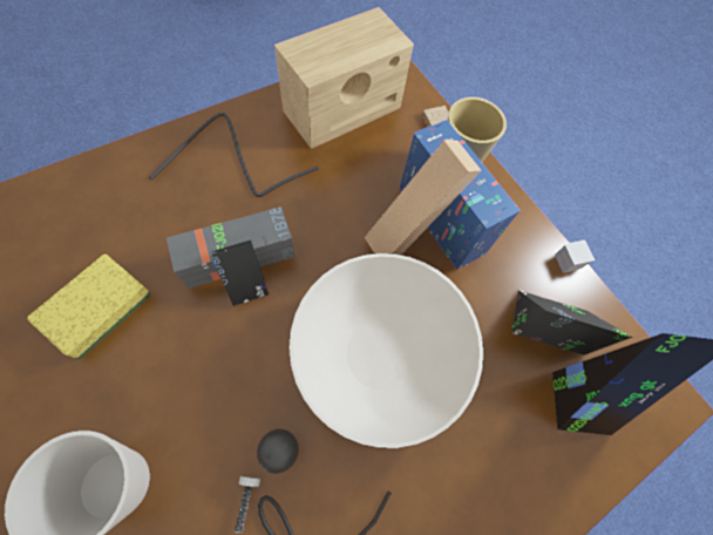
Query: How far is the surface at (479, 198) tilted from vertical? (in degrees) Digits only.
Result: 90
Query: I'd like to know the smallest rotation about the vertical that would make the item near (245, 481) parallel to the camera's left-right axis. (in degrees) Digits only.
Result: 82
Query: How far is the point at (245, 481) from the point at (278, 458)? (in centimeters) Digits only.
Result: 4
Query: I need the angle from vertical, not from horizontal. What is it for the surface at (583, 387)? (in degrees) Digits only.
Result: 0
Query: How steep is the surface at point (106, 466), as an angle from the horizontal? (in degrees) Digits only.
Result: 0
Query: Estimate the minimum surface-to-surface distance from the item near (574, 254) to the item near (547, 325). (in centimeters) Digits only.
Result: 4
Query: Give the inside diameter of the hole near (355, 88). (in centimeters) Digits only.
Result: 5
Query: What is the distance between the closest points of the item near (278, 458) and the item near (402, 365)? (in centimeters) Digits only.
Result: 4
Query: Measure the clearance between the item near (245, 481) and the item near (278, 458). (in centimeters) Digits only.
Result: 1
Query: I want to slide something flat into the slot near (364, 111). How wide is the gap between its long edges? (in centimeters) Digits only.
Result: 2
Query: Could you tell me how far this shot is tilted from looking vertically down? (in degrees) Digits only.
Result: 23
